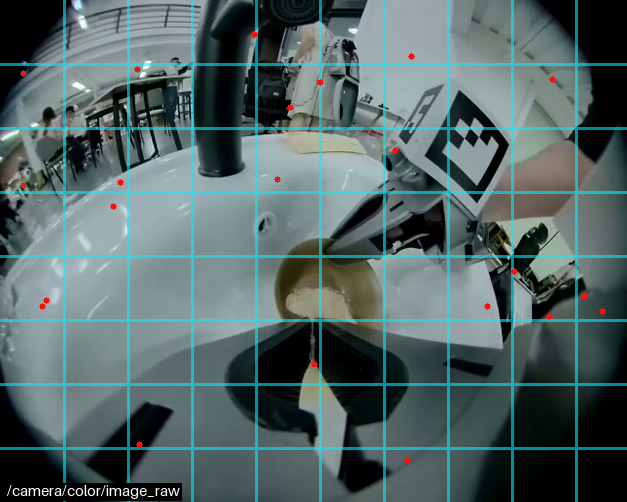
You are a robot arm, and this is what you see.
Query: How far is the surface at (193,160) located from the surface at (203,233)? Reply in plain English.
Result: They're about 9.3 cm apart.
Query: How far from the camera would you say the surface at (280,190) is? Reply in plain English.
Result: Depth: 14.5 cm.
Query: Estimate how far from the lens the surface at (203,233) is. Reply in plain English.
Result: Estimated at 9.2 cm.
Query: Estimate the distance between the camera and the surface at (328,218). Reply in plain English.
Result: Estimated at 18.5 cm.
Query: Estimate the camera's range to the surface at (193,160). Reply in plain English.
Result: Estimated at 11.3 cm.
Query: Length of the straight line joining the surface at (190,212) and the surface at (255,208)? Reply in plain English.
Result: Around 5.3 cm.
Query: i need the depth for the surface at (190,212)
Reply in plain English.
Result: Depth: 8.9 cm.
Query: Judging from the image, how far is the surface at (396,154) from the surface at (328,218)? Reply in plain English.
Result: Estimated: 10.4 cm.
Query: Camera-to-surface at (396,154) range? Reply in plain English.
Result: Roughly 11.2 cm.
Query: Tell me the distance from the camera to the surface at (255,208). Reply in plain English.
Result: About 12.4 cm from the camera.
